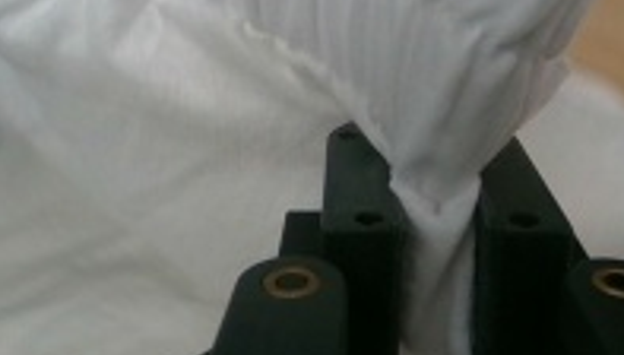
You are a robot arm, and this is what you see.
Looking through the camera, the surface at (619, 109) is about 0.27 metres away.
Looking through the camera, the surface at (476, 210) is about 0.09 metres away.
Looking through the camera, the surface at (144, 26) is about 0.14 metres away.
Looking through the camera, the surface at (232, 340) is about 0.06 metres away.
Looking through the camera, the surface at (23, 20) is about 0.15 metres away.
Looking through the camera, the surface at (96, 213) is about 0.27 metres away.
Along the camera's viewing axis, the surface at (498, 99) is 0.09 metres out.
